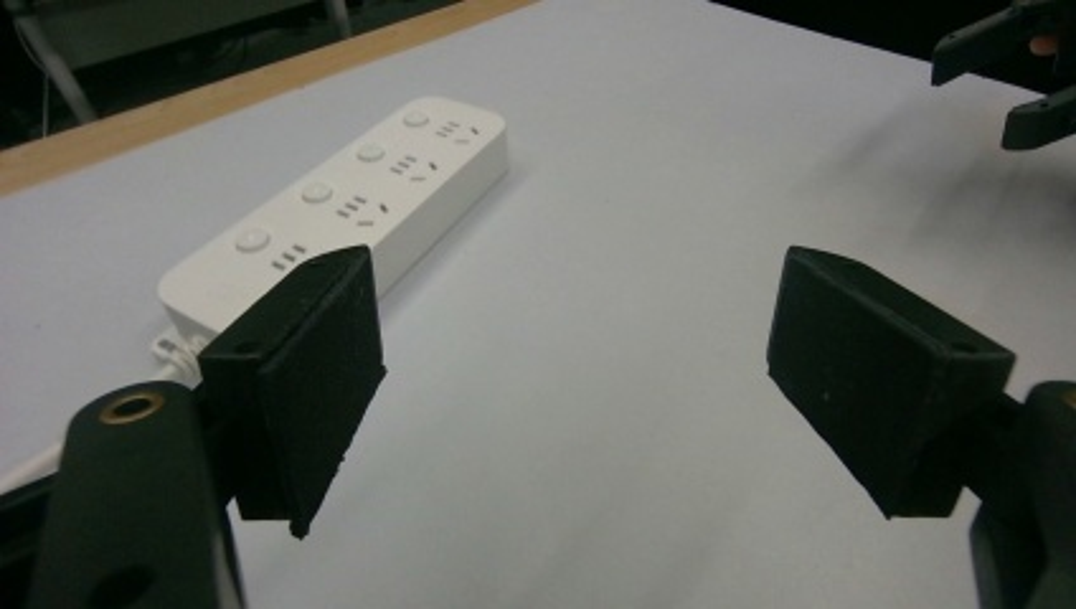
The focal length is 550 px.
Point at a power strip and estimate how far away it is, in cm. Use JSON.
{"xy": [389, 191], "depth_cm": 28.1}
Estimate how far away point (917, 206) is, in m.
0.335
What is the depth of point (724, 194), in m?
0.340
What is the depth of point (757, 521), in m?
0.201
